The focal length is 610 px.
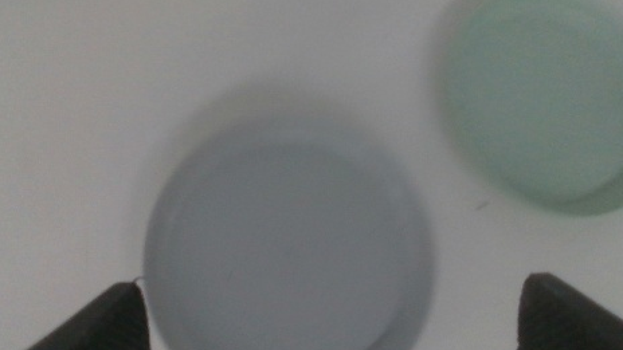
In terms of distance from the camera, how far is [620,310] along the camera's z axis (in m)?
0.427

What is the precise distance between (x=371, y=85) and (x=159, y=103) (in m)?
0.152

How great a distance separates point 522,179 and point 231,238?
0.712 ft

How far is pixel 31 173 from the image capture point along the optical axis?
0.384 meters

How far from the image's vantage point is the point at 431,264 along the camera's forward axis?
411 mm

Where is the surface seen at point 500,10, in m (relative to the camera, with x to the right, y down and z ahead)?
(0.152, -0.133, 0.488)

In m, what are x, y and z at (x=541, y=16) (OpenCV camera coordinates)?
(0.188, -0.130, 0.496)

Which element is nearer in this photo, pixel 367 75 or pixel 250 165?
pixel 250 165

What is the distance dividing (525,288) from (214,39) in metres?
0.359

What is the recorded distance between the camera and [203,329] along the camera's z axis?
1.197 feet

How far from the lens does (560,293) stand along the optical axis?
0.343 feet

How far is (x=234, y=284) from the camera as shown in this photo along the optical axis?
377 mm

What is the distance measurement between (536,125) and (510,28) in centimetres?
8.4

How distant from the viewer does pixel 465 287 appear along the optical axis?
410 mm

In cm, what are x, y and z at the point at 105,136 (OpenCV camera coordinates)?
(-13.5, -2.5, 39.9)

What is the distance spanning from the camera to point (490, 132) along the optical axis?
0.452m

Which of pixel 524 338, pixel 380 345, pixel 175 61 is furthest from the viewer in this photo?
pixel 175 61

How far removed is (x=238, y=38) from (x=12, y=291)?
222 mm

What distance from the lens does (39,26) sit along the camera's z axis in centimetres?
41.3

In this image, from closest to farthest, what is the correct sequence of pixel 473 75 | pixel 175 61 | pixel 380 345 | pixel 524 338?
pixel 524 338, pixel 380 345, pixel 175 61, pixel 473 75

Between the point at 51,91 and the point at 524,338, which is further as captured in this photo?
the point at 51,91

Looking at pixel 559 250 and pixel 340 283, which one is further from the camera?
pixel 559 250

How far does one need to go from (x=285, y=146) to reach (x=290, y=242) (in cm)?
6.6
